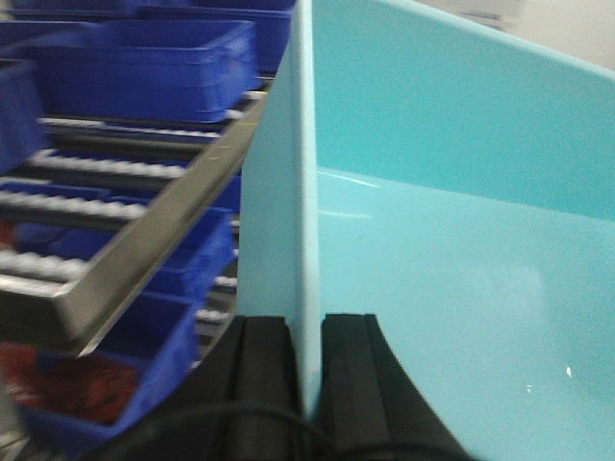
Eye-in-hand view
the dark blue crate at (184, 71) maximum length: 441 millimetres.
depth to the dark blue crate at (184, 71): 903 millimetres.
